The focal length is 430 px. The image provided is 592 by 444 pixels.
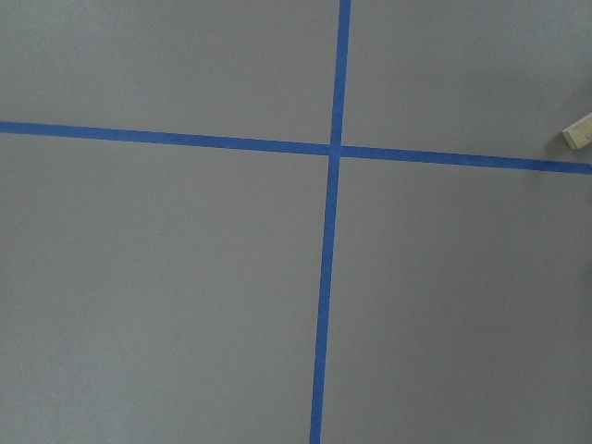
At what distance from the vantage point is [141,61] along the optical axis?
382 mm

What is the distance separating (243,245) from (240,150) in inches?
3.38

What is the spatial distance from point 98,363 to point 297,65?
12.79 inches

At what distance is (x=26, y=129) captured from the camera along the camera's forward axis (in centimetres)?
38.4

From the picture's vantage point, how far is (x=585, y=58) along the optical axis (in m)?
0.386

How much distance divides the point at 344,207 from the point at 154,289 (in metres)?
0.187

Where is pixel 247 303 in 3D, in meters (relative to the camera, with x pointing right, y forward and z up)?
(-0.045, 0.391, -0.072)

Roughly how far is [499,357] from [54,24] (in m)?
0.502

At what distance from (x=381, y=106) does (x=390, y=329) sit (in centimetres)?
20.2

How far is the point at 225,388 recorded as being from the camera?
39.4 cm

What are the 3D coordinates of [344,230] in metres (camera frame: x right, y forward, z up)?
(0.044, 0.390, -0.006)

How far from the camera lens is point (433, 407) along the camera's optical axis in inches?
15.62

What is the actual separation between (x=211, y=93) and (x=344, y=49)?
0.411 ft

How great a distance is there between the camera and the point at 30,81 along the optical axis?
1.253 ft

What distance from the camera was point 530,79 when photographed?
386 mm

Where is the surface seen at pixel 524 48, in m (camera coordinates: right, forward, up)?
(0.205, 0.385, 0.158)

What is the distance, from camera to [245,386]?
0.394 metres

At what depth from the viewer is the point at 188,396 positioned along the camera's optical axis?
0.394m
